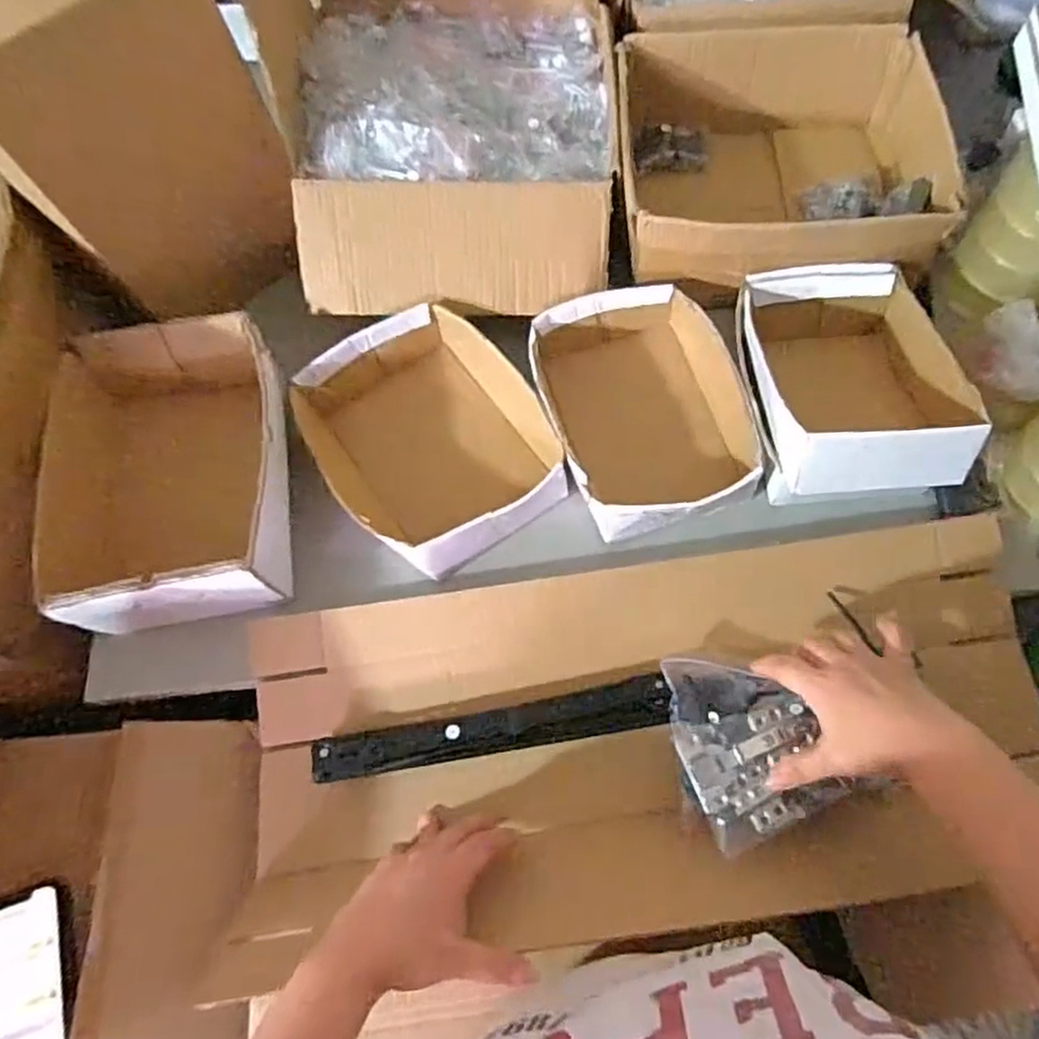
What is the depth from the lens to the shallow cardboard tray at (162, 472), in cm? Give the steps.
Edges: (162, 322), (162, 627)
Real size across the view ≈ 27.2 cm
Size in pixels = 627 − 322 = 305 px
Focal length ≈ 710 px
Distance = focal length × real size / size in pixels = 710 × 27.2 / 305 = 63.3 cm
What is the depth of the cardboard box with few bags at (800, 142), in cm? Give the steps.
Edges: (619, 166), (960, 166)
Real size across the view ≈ 37.1 cm
Size in pixels = 960 − 619 = 341 px
Distance = focal length × real size / size in pixels = 710 × 37.1 / 341 = 77.2 cm
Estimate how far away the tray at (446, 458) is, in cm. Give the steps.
Edges: (359, 330), (498, 543)
Real size across the view ≈ 24.7 cm
Size in pixels = √((498 − 359)² + (543 − 330)²) = 254 px
Distance = focal length × real size / size in pixels = 710 × 24.7 / 254 = 69.0 cm
